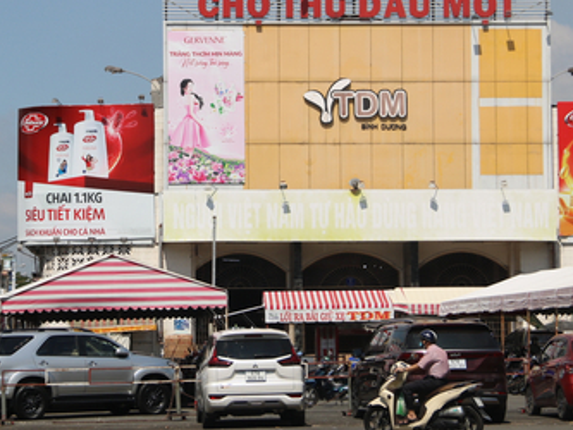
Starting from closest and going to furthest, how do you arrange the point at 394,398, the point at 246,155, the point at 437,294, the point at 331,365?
the point at 394,398 < the point at 331,365 < the point at 437,294 < the point at 246,155

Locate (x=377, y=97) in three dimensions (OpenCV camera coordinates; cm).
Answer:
(403, -521, 5697)

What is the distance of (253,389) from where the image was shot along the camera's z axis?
2134cm

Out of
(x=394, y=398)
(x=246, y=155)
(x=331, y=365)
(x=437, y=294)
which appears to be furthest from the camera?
(x=246, y=155)

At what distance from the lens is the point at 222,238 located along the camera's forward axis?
55.7 m

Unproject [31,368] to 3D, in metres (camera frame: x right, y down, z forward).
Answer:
(-5.03, 3.04, 25.36)

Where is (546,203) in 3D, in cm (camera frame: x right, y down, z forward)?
(1123, -49, 5626)

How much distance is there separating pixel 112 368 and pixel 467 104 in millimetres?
34209

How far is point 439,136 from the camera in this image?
187 ft

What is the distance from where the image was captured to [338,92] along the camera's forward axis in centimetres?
5682

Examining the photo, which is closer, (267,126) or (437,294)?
(437,294)

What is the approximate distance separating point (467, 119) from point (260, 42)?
974 cm

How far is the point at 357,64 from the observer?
5694 cm

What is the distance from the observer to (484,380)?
22080 millimetres

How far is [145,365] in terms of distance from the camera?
1039 inches

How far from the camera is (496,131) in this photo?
188 feet

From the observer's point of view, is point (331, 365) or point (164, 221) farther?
point (164, 221)

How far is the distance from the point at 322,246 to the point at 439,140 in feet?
23.4

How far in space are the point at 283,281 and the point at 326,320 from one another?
709 inches

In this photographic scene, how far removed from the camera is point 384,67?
5703 centimetres

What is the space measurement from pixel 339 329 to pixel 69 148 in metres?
14.1

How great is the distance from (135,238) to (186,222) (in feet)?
8.42

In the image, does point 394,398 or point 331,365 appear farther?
point 331,365
